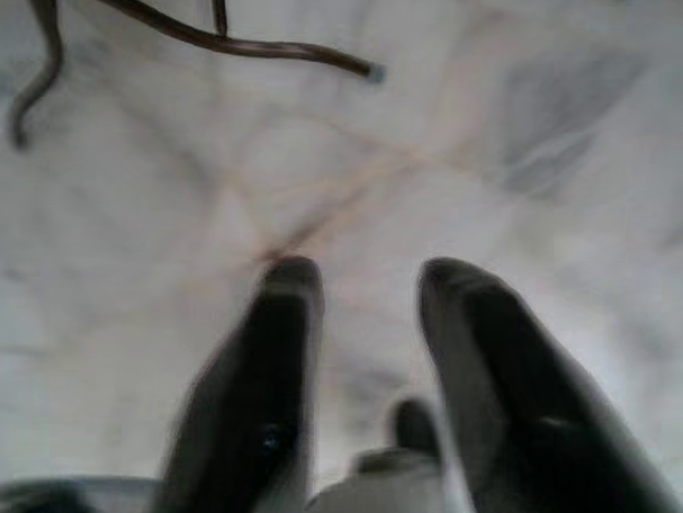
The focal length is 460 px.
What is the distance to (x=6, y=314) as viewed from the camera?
78.2cm

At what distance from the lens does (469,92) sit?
0.70 m

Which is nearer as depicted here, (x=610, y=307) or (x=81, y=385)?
(x=610, y=307)

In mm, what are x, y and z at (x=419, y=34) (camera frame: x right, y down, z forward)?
(128, -365, 745)

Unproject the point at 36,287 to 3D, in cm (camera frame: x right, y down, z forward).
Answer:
(-52.9, 5.4, 78.0)

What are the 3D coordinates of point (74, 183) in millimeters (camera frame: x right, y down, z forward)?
(-471, -128, 795)

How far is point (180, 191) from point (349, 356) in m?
0.40

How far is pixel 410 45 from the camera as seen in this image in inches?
29.15

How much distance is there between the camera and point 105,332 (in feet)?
2.46

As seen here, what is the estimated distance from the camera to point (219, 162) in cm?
75.7

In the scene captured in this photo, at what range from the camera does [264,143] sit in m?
0.74

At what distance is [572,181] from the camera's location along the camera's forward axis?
2.043ft

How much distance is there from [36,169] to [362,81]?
1.976ft

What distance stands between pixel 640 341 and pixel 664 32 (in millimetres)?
505

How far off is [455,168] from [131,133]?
1.827 ft

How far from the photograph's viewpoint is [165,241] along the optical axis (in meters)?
0.76

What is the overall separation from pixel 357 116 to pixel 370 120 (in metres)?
0.02

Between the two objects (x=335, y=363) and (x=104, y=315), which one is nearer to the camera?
(x=335, y=363)

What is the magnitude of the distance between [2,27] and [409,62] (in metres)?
0.77

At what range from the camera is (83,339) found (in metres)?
0.76

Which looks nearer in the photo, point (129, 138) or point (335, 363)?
point (335, 363)
